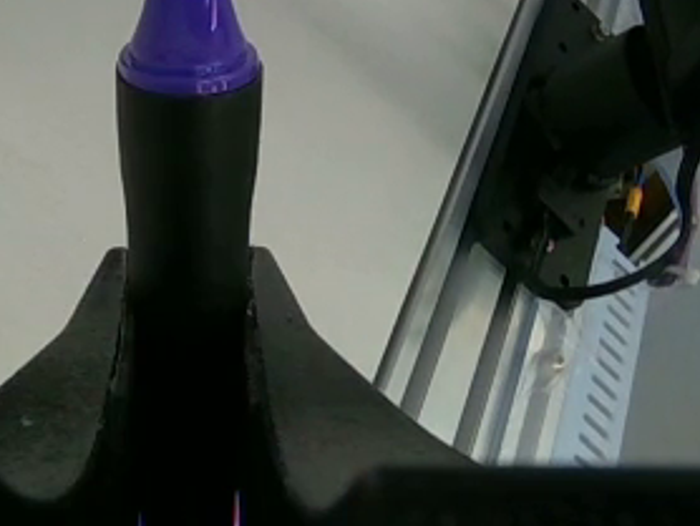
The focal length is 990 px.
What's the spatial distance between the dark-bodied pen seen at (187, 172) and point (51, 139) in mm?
247 mm
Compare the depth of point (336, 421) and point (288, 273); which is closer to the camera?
Point (336, 421)
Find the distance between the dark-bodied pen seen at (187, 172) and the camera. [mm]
106 mm
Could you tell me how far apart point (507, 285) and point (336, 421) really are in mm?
389 mm
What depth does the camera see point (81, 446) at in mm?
79 mm
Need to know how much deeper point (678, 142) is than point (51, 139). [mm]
148 mm
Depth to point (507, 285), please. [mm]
470 mm
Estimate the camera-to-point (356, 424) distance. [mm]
87 mm
